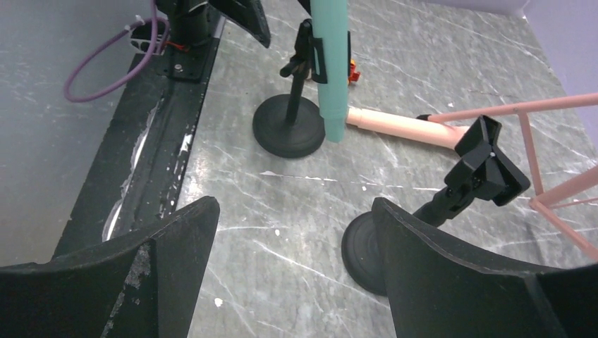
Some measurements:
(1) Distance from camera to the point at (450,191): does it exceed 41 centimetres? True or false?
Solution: False
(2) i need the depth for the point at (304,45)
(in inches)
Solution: Around 12.9 inches
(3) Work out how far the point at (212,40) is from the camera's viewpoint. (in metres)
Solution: Around 0.554 metres
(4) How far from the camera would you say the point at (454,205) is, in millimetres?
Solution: Around 251 millimetres
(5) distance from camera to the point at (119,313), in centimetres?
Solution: Around 7.4 centimetres
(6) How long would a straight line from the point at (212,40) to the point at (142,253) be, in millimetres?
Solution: Around 548 millimetres
